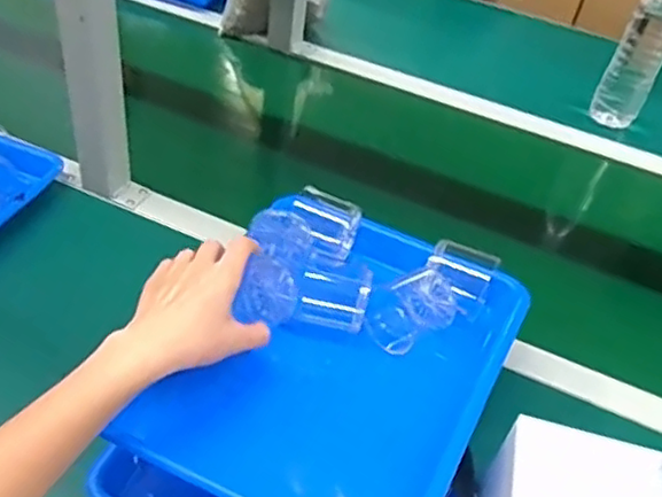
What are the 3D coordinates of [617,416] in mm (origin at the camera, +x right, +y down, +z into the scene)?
(253, 150, 646)

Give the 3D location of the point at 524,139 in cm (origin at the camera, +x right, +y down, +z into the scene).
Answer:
(29.5, -16.0, 117.8)

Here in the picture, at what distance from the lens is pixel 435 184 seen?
4.088 feet

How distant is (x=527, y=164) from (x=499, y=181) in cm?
4.9

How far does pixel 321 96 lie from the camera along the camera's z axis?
3.895 feet

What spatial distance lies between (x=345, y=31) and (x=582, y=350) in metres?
0.64

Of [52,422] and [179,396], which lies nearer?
[52,422]

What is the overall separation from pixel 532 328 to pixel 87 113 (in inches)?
32.54

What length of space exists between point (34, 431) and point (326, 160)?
0.89 metres

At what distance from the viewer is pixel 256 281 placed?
604mm

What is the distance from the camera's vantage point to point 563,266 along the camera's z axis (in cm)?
122.4

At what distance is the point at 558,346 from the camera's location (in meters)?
1.24

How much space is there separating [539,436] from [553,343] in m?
0.77

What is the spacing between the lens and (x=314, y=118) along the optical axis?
1208 millimetres

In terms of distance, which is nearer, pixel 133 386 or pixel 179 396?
pixel 133 386

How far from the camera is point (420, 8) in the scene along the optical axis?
1171mm

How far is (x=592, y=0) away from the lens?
268.1cm

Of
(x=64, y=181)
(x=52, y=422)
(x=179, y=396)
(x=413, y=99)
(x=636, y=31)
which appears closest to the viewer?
(x=52, y=422)

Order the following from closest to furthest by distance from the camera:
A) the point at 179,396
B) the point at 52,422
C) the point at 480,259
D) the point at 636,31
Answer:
the point at 52,422 < the point at 179,396 < the point at 480,259 < the point at 636,31

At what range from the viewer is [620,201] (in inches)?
51.66

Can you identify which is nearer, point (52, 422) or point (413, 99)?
point (52, 422)

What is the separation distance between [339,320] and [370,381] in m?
0.06

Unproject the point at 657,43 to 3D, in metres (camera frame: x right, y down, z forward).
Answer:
(0.408, -0.250, 0.998)
